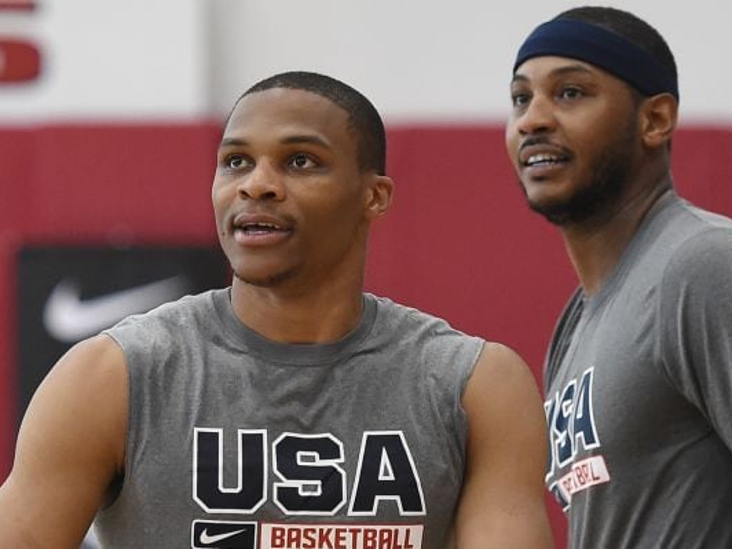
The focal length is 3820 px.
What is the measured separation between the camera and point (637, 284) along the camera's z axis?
21.8 ft

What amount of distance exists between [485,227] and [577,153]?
8.82m

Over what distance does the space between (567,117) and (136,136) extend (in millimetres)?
8703

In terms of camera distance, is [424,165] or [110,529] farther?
[424,165]

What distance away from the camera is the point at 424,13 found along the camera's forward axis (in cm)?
1599

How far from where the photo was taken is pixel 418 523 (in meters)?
5.57

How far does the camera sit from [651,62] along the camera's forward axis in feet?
23.9

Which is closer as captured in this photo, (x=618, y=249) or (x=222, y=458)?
(x=222, y=458)

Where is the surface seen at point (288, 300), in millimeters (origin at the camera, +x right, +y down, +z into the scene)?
(-118, 40, 5787)

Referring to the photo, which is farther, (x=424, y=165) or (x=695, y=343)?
(x=424, y=165)

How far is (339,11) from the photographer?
16.0 m

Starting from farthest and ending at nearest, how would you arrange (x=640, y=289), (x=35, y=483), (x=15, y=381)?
(x=15, y=381) > (x=640, y=289) > (x=35, y=483)

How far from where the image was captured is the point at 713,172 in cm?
1568

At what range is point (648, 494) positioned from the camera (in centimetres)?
643

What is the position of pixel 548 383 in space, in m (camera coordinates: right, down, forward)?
(0.36, 0.21, 7.45)

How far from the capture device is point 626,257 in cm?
702

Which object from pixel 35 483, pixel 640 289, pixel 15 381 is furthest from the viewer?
pixel 15 381

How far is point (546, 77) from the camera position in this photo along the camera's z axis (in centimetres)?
726

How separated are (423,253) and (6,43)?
6.36 feet

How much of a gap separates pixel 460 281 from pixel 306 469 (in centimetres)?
1044

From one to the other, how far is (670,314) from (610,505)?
1.39ft

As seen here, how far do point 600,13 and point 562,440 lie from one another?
0.95 meters

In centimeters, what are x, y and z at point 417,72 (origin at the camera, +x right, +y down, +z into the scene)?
(22, -84, 1593)
